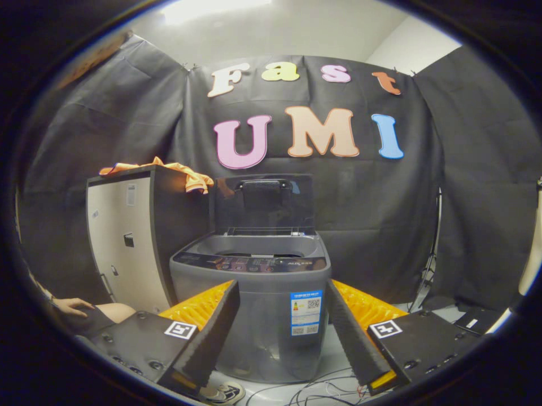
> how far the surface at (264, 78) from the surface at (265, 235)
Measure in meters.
0.963 m.
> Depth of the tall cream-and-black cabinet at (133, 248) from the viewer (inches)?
14.2 in.
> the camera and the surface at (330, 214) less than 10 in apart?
No.
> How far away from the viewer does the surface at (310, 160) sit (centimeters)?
78.5 cm.
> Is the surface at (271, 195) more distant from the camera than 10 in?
Yes.
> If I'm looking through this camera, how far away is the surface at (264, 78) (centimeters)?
82.4 cm.
